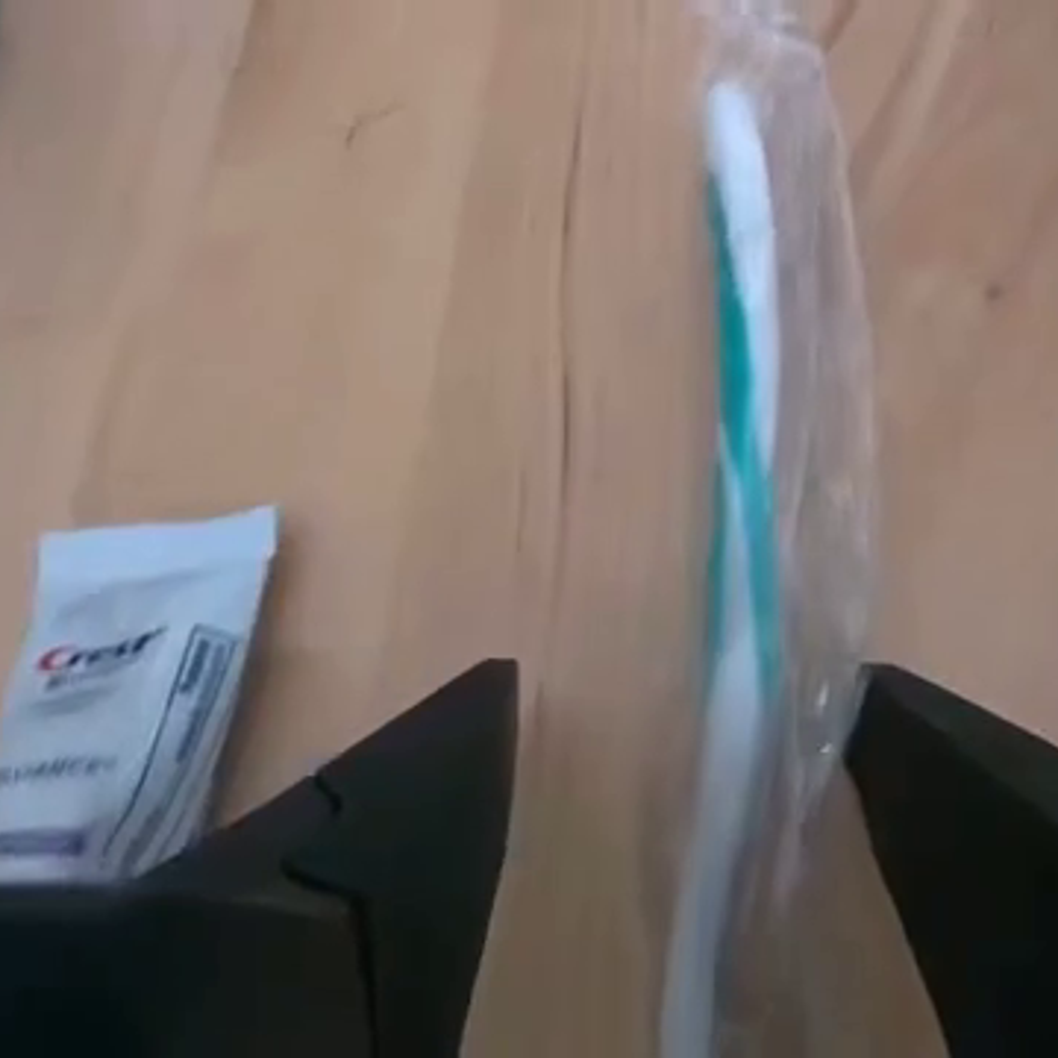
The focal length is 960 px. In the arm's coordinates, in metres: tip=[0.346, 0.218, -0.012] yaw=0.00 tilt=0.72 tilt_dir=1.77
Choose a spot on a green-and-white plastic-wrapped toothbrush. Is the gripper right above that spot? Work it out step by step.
Green-and-white plastic-wrapped toothbrush: pixel (747, 530)
Going straight down, the gripper lands at: (712, 696)
Gap right in the image ≈ 0.005 m
Gap up in the image ≈ 0.018 m
Image right, in the arm's axes = (cos(yaw), sin(yaw)) = (cos(0.00), sin(0.00)) = (1.000, 0.000)
Image up, in the arm's axes = (-sin(yaw), cos(yaw)) = (0.000, 1.000)
Move = gap right * image right + gap up * image up = 0.005 * (1.000, 0.000) + 0.018 * (0.000, 1.000) = (0.005, 0.018) m
Target = tip + move = (0.346, 0.218) + (0.005, 0.018) = (0.351, 0.236) m
Length of the move = sqrt(0.005^2 + 0.018^2) = 0.019 m
Lined up (within 0.02 m)? 0.019 < 0.02, so yes
